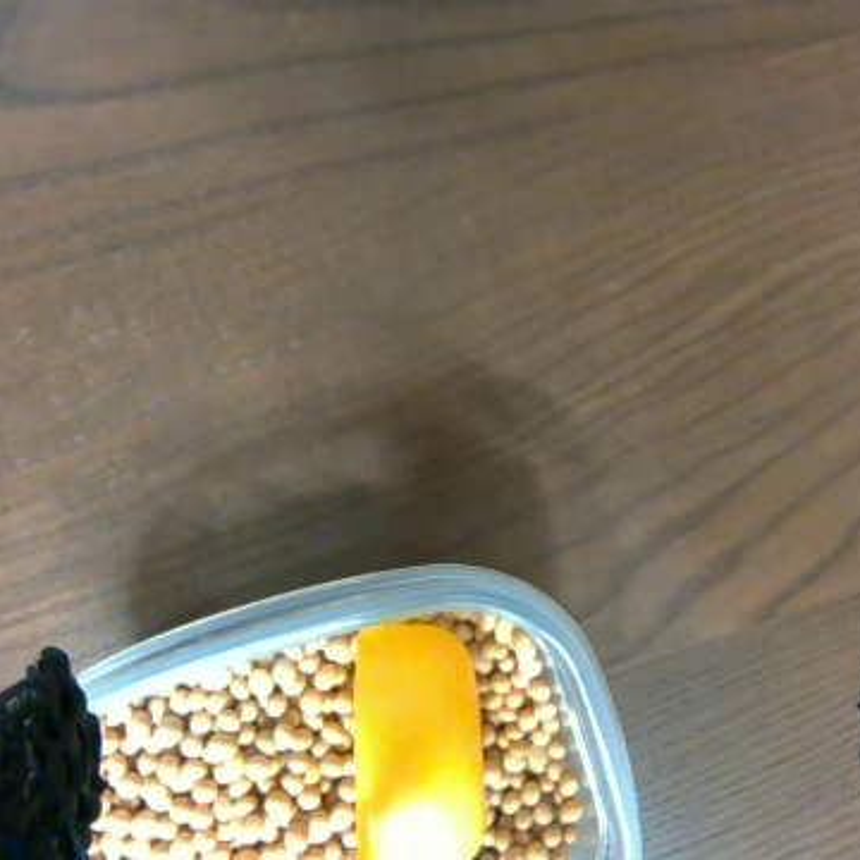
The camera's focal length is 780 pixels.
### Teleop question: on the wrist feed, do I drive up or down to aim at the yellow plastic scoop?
down

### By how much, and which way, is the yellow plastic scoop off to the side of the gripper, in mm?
left by 7

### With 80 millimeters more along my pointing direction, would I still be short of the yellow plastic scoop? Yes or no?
No.

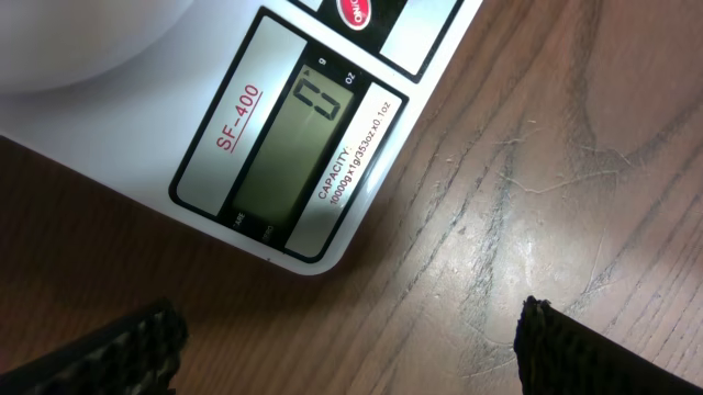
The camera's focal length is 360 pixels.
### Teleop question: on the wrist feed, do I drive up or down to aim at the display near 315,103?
up

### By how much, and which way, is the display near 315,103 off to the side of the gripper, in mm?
left by 12

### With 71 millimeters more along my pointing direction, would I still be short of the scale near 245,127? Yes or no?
No.

